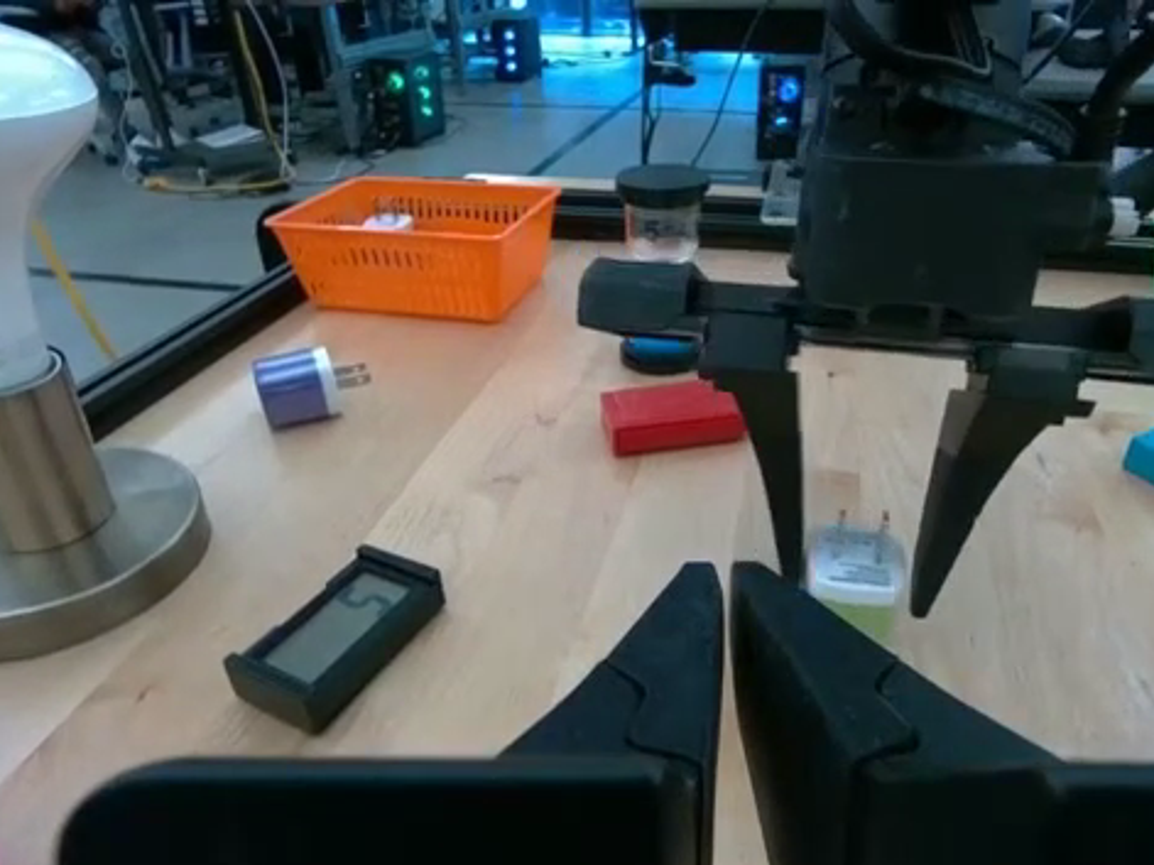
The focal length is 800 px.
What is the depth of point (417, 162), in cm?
353.0
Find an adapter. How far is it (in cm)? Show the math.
Position in the image: (853, 569)
Edge pixels: (806, 570), (904, 580)
Span in pixels = √((904 - 806)² + (580 - 570)²) = 99 px
Physical span ≈ 2.9 cm
Distance = focal length × physical span / span in pixels = 800 × 2.9 / 99 = 23.4 cm
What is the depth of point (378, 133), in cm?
380.5
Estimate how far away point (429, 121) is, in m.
3.96
